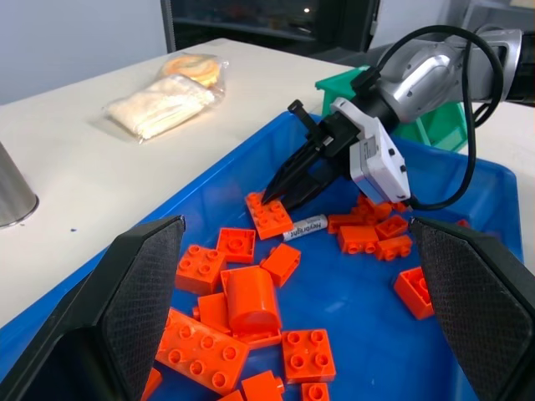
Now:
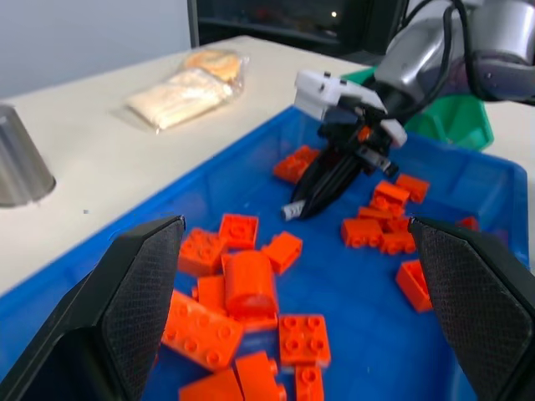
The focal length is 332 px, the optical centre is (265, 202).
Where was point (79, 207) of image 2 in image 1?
[66, 226]
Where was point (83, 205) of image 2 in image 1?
[69, 224]
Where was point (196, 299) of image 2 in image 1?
[198, 319]
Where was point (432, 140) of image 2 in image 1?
[420, 145]
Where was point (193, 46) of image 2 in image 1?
[169, 49]
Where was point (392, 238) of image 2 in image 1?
[387, 245]
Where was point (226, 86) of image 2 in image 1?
[209, 92]
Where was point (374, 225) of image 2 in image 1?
[369, 231]
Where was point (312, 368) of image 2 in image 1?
[318, 385]
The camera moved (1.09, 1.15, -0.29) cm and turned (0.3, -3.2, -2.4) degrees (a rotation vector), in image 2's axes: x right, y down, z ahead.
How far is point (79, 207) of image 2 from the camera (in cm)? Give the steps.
Same point in image 1: (66, 226)
Lens distortion: small
Corrected for the turn = (66, 226) rotated by (-0.3, 3.2, 2.4) degrees = (90, 219)
Disparity in y = 219 - 207 = 12 px
Pixels from centre = 219 - 202 = 17 px
Depth = (focal length × move down - pixels from centre × move ahead) / disparity = (332 × 1.15 - 17 × (-0.29)) / 12 = (381.8 - (-4.93)) / 12 = 386.73 / 12 = 32.2 cm
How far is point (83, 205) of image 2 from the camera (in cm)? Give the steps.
Same point in image 1: (69, 224)
Lens distortion: small
Corrected for the turn = (69, 224) rotated by (-0.3, 3.2, 2.4) degrees = (92, 217)
Disparity in y = 217 - 205 = 12 px
Pixels from centre = 217 - 202 = 15 px
Depth = (focal length × move down - pixels from centre × move ahead) / disparity = (332 × 1.15 - 15 × (-0.29)) / 12 = (381.8 - (-4.35)) / 12 = 386.15 / 12 = 32.2 cm
